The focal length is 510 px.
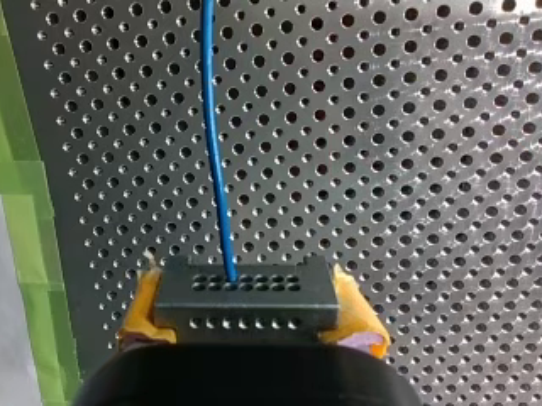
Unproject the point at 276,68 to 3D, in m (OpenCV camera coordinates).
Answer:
(0.004, -0.093, 0.356)

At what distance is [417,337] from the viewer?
16.91 inches

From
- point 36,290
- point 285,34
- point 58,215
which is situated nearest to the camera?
point 285,34

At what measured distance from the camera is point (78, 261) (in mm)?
416

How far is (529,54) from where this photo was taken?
34.8 cm

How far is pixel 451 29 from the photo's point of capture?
1.128 ft

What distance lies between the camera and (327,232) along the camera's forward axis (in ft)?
1.302

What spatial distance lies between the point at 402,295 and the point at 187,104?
0.738 feet

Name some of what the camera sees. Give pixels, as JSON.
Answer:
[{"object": "blue cable", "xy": [215, 144]}, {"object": "black connector", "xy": [248, 293]}]

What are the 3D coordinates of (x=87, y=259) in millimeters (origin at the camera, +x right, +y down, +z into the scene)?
(-153, 47, 415)

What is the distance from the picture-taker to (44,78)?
14.33 inches

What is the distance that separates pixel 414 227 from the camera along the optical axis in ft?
1.289

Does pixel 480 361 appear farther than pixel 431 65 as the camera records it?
Yes

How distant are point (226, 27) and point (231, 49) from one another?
0.047 feet

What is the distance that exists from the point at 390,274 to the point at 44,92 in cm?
29.8

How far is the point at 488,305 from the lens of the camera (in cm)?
41.4

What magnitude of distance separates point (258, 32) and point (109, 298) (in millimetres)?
248

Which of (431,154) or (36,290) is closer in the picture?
(431,154)
